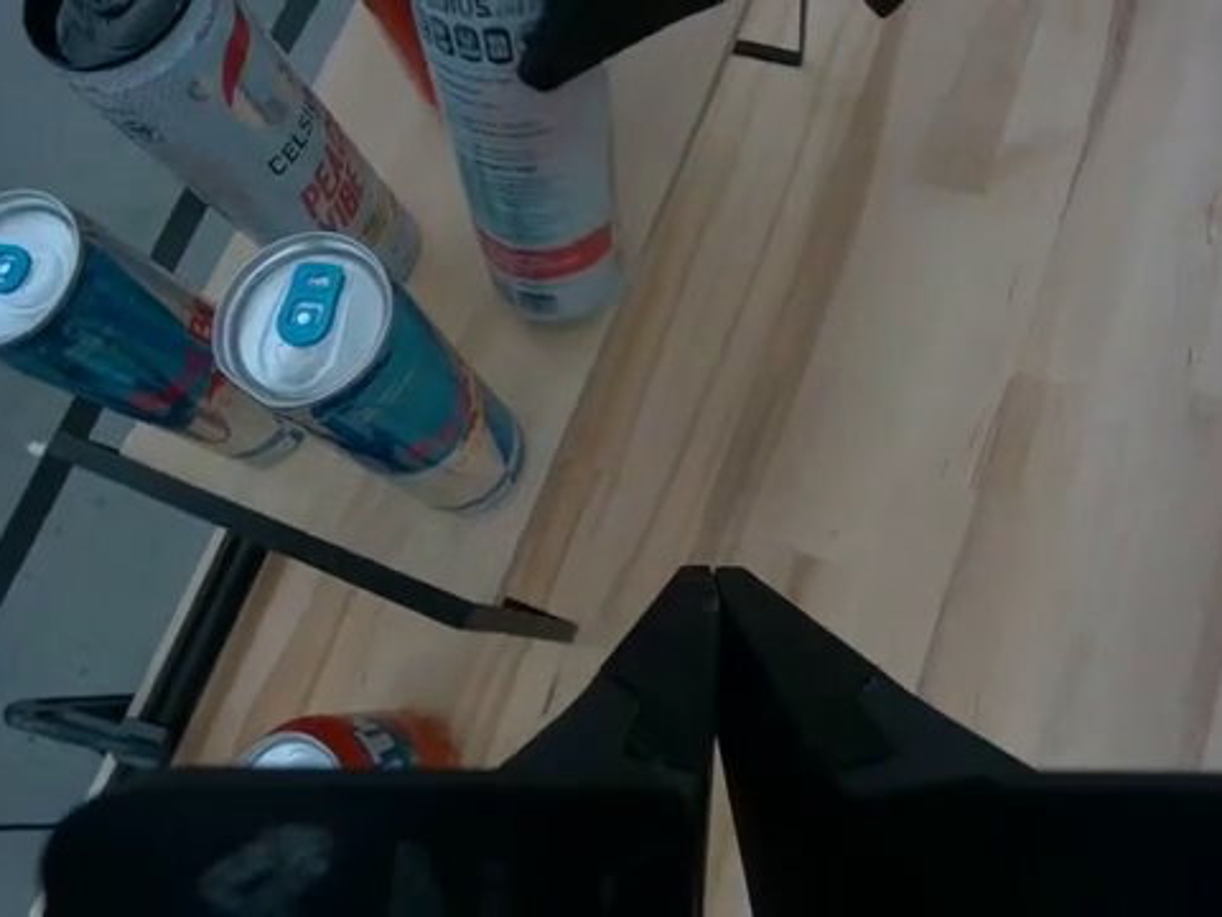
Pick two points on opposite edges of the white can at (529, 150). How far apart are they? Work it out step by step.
Real span ≈ 5.2 cm
Opposite edges: (458, 171), (610, 127)
Apparent span = √((610 - 458)² + (171 - 127)²) = 158 px
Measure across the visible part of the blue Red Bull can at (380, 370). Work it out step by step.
Real span ≈ 4.4 cm
Opposite edges: (333, 441), (419, 312)
Apparent span = √((419 - 333)² + (441 - 312)²) = 155 px
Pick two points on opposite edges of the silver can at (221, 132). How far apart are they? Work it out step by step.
Real span ≈ 5.2 cm
Opposite edges: (183, 178), (284, 58)
Apparent span = √((284 - 183)² + (178 - 58)²) = 157 px
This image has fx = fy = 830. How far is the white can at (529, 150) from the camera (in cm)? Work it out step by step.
Distance from the camera = focal length × real span / apparent span = 830 × 5.2 / 158 = 27.3 cm
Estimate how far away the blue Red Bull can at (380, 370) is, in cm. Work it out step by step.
Distance from the camera = focal length × real span / apparent span = 830 × 4.4 / 155 = 23.6 cm
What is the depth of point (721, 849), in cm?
42.9
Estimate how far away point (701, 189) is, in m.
0.529
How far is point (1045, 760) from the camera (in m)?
0.417
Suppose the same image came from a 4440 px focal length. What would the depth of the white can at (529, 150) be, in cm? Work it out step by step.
Distance from the camera = focal length × real span / apparent span = 4440 × 5.2 / 158 = 146.1 cm
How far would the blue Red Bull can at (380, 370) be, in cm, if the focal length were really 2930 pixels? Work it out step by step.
Distance from the camera = focal length × real span / apparent span = 2930 × 4.4 / 155 = 83.2 cm
